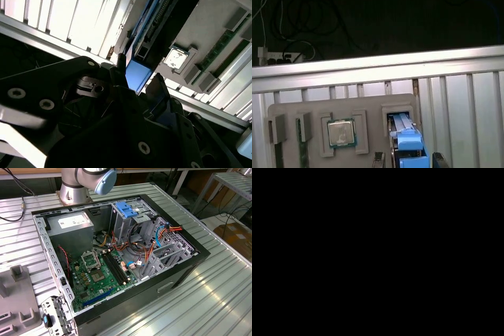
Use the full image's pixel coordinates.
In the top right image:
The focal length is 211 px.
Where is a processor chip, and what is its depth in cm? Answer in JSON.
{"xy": [340, 133], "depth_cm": 27.8}
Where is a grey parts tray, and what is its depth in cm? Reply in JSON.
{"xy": [366, 109], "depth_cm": 29.0}
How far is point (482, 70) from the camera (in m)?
0.305
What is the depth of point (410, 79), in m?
0.303
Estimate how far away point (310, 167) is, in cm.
28.7
